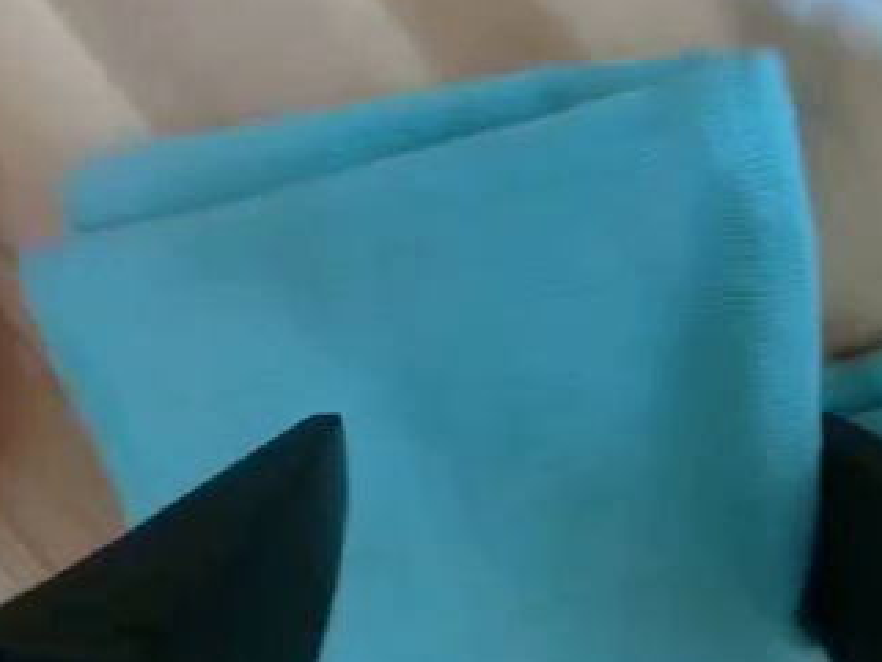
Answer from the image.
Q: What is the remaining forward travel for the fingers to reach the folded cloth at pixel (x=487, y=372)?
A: 0.008 m
